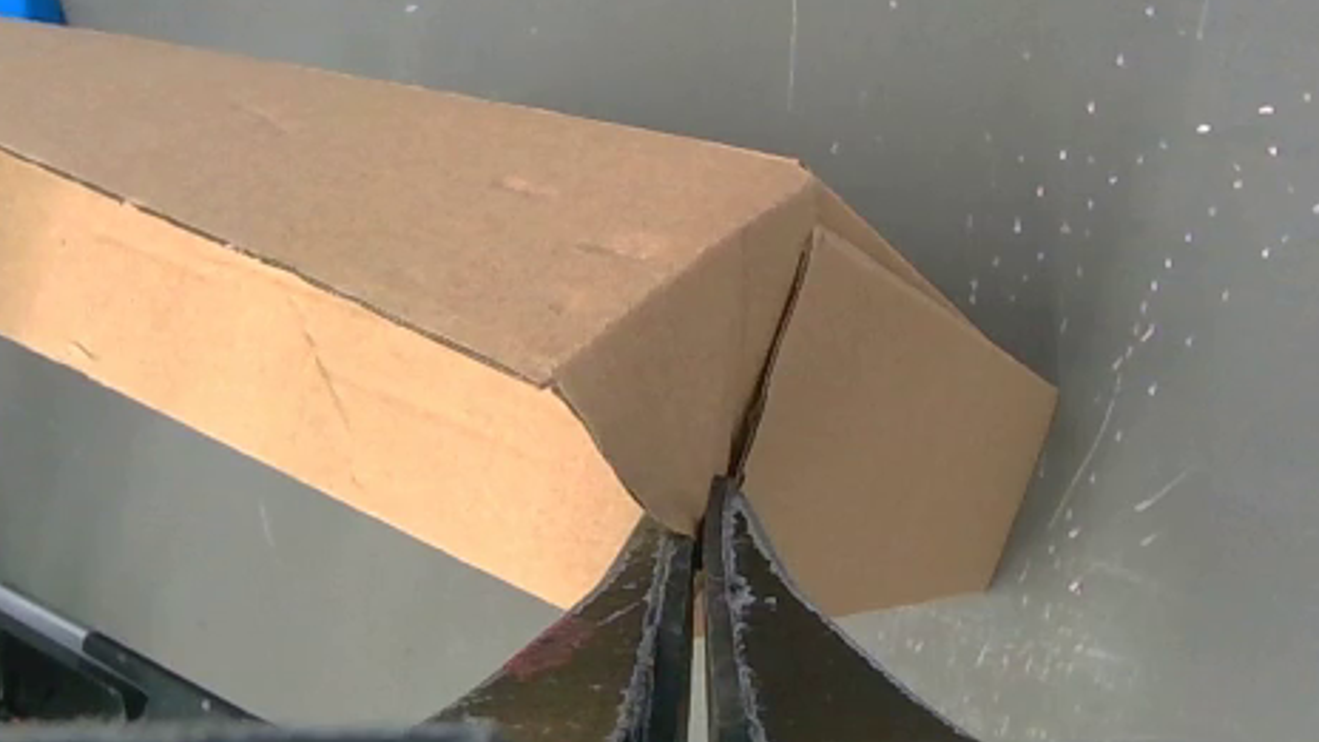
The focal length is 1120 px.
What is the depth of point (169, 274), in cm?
20.7
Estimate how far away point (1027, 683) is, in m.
0.305
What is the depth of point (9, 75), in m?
0.230
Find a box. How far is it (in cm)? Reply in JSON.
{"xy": [507, 325], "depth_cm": 12.9}
